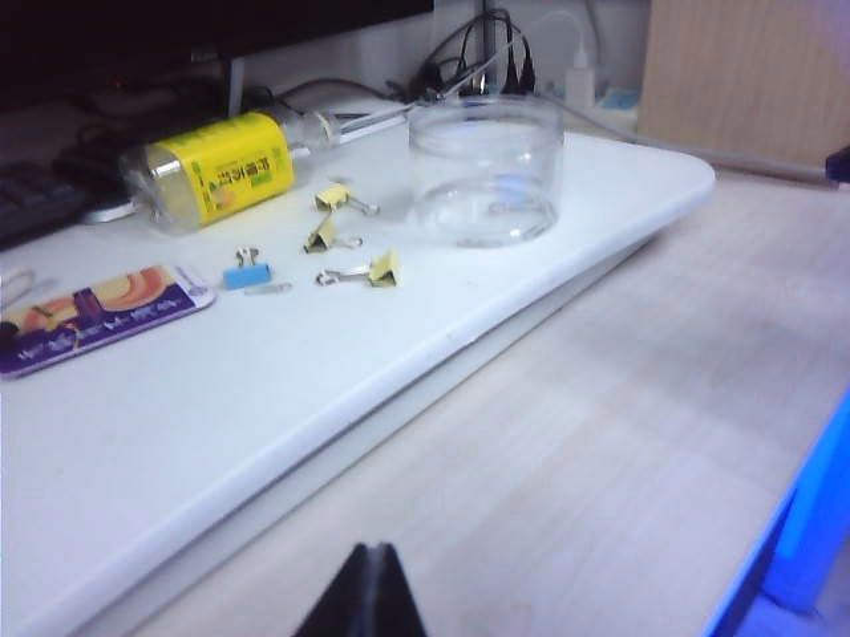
> How far left or right of the fingertips is the blue clip seen at (246, 275)?
10.7 centimetres left
> How far left or right of the fingertips is the printed card seen at (98, 313)?
18.3 centimetres left
> Along the line the hand is pointing, how far ahead of the fingertips does the blue clip seen at (246, 275) lie?
Around 26.4 centimetres
> remaining fingertip advance to the printed card seen at (98, 313)?
Around 23.3 centimetres
